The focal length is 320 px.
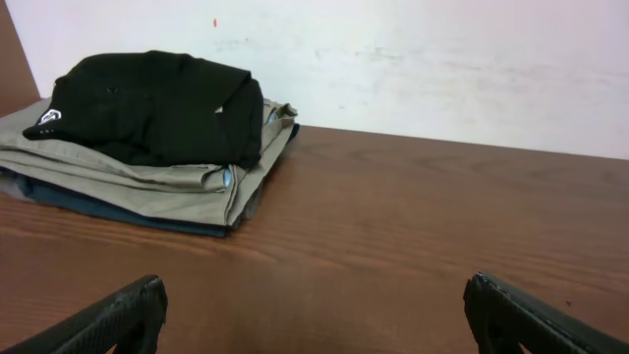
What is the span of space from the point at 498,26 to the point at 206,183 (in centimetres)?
50.7

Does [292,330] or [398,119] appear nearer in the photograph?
[292,330]

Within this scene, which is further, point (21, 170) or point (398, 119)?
point (398, 119)

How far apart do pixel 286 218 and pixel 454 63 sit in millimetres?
397

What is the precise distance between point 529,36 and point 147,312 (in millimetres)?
635

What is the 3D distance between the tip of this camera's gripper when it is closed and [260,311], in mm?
197

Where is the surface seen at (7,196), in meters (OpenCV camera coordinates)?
(-0.353, 0.021, 0.360)

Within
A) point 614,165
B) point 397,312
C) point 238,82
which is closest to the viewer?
point 397,312

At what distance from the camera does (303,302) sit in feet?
0.921

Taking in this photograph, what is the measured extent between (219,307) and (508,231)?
347 millimetres

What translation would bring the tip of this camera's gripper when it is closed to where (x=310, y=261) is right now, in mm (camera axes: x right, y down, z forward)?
(-6, 50, 228)

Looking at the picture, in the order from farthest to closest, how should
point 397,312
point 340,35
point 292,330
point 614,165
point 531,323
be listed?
point 614,165 > point 340,35 > point 397,312 > point 292,330 > point 531,323

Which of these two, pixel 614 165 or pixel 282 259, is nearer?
pixel 282 259

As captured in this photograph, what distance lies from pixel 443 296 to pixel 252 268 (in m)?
0.184

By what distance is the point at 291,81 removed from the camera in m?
0.566

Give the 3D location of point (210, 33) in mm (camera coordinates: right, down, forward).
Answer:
(-178, -241, 532)

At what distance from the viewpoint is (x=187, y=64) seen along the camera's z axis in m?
0.419

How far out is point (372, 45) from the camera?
0.530m

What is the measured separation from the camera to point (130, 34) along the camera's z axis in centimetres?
53.8

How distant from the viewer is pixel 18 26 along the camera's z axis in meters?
0.537

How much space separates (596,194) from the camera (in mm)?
494

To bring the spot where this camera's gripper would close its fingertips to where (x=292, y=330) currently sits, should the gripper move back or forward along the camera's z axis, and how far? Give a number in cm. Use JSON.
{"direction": "forward", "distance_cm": 16.2}

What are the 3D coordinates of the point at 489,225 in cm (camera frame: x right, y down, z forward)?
(21.8, 6.0, 40.1)

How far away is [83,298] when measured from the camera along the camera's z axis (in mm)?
262

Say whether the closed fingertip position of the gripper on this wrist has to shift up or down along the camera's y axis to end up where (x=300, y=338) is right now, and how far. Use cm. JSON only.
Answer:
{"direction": "down", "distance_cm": 9.4}

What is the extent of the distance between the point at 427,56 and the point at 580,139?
1.130ft

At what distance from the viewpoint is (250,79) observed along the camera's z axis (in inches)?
17.62
